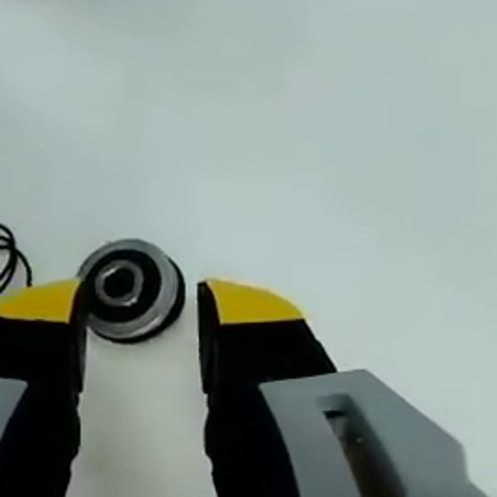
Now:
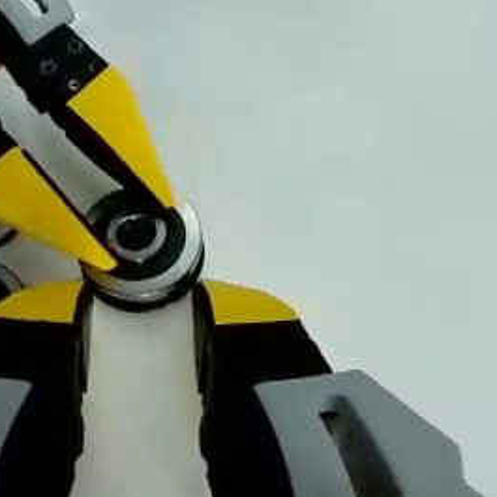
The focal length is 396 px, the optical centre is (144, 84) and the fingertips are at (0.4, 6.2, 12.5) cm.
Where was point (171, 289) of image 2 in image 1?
[160, 320]
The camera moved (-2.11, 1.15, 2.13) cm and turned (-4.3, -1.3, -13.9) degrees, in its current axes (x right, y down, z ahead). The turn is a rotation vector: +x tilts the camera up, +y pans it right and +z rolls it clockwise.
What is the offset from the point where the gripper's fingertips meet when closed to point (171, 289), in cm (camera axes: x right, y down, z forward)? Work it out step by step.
Match in image 1: (160, 320)
Lens distortion: too large to triangulate
Estimated depth ≈ 11.3 cm
Right of the camera ≈ 0.8 cm
Down from the camera ≈ 6.5 cm
Offset = (right, down, depth) - fingertips = (0.8, 6.5, 11.3) - (0.4, 6.2, 12.5) = (0.4, 0.3, -1.2) cm
Between the fingers? yes
